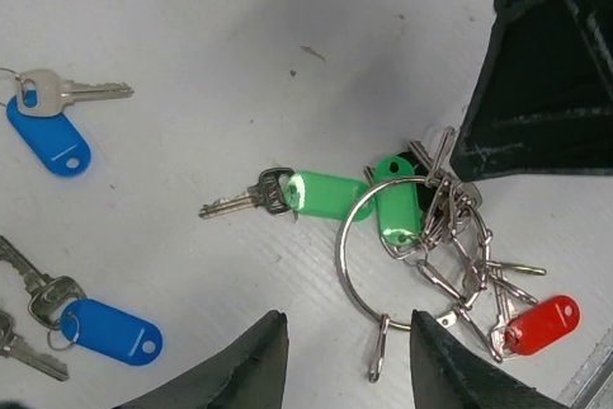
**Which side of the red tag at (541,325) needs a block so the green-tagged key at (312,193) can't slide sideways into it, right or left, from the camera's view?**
Left

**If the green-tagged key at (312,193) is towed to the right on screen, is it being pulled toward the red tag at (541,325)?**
Yes

